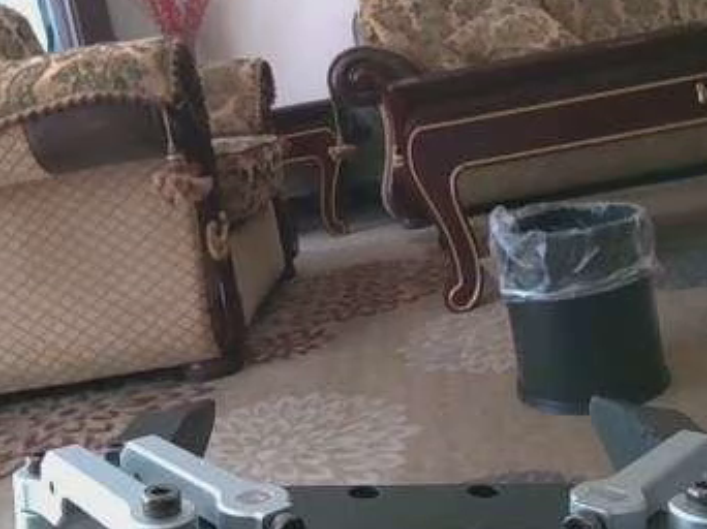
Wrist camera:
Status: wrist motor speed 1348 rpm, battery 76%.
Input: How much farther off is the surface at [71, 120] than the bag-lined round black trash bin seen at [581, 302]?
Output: 0.9 feet
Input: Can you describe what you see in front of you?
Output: I see my gripper's jaws at the bottom edge, with a black bin lined with a clear plastic bag on a floral carpet, near ornate upholstered seats with dark carved wood.
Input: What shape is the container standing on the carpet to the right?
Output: It is roughly cylindrical, with a round open top.
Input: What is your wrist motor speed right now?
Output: My wrist motor speed is 1348 rpm.
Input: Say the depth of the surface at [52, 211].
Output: 5.0 feet
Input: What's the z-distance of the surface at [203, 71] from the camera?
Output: 7.6 feet
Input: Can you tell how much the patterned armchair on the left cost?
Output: No, I can't tell its price from a photo.
